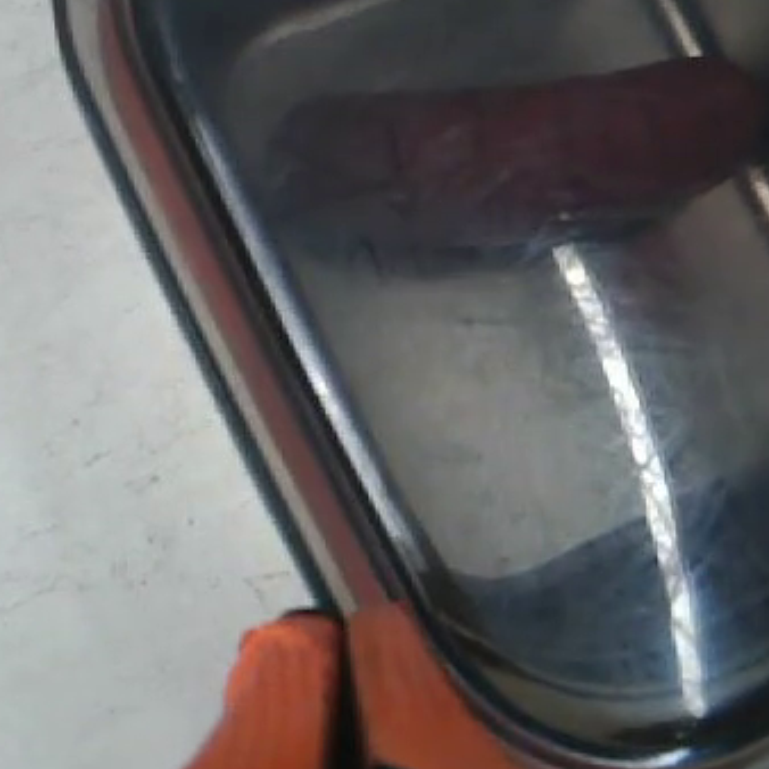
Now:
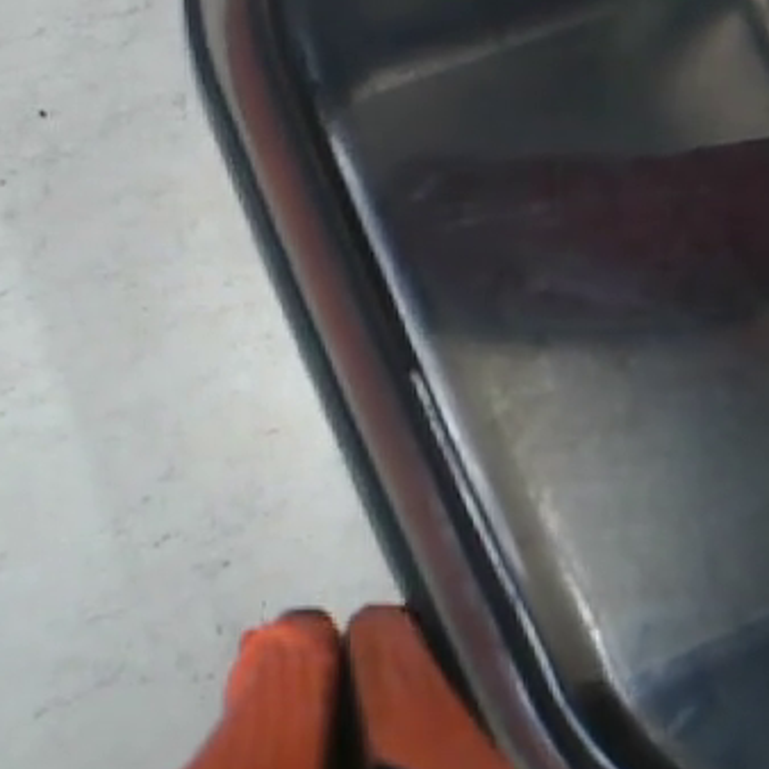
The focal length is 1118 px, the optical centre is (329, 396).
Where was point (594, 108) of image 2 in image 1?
[484, 49]
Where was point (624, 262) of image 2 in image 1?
[509, 183]
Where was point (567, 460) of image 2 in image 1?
[471, 373]
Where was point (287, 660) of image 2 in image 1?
on the gripper
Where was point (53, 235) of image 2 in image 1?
out of view
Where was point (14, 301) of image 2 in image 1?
out of view
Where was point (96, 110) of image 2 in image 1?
[16, 66]
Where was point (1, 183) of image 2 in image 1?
out of view
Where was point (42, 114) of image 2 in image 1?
out of view
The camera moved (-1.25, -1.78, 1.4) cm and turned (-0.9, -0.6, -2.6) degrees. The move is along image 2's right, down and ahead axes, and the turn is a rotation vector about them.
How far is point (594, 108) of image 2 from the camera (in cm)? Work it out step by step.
In image 1: (484, 49)
Lens distortion: small
Without the rotation = (484, 49) rotated by (0.9, 0.6, 2.6) degrees = (513, 37)
Parallax in x = 513 - 594 = -81 px
Pixels from centre = 513 - 329 = 184 px
Depth = (focal length * move right - pixels from centre * move ahead) / parallax = (1118 * (-1.25) - 184 * 1.4) / (-81) = (-1397.5 - 257.6) / (-81) = -1655.1 / (-81) = 20.4 cm
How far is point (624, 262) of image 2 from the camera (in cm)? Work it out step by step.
In image 1: (509, 183)
Lens distortion: small
Without the rotation = (509, 183) rotated by (0.9, 0.6, 2.6) degrees = (532, 173)
Parallax in x = 532 - 624 = -92 px
Pixels from centre = 532 - 329 = 203 px
Depth = (focal length * move right - pixels from centre * move ahead) / parallax = (1118 * (-1.25) - 203 * 1.4) / (-92) = (-1397.5 - 284.2) / (-92) = -1681.7 / (-92) = 18.3 cm
